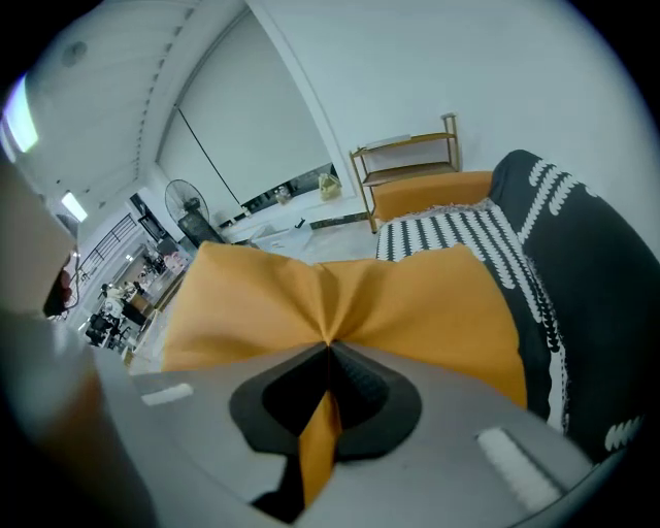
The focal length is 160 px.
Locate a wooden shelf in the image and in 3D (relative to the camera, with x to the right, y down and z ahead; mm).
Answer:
[406,149], at (571, -853, 950)

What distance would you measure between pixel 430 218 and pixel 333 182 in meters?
1.01

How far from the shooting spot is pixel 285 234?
1.49m

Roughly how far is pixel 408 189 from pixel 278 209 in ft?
5.49

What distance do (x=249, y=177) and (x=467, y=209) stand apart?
2.25 m

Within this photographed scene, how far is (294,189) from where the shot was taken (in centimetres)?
196.4

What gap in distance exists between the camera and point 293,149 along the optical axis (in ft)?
4.46

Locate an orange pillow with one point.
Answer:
(414, 299)

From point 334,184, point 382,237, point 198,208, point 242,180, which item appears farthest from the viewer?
point 242,180

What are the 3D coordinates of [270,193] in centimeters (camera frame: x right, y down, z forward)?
(-84.9, -98.3, 202.7)

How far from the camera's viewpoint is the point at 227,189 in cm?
200.7

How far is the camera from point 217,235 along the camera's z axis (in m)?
1.87

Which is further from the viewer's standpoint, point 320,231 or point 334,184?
point 320,231

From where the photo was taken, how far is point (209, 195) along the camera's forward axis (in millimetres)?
2199

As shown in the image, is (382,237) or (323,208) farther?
(323,208)

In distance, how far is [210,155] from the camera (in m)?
1.61

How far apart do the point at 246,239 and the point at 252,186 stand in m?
0.94

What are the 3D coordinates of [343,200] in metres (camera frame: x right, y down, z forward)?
(0.131, -0.612, 1.473)

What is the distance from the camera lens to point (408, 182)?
609mm
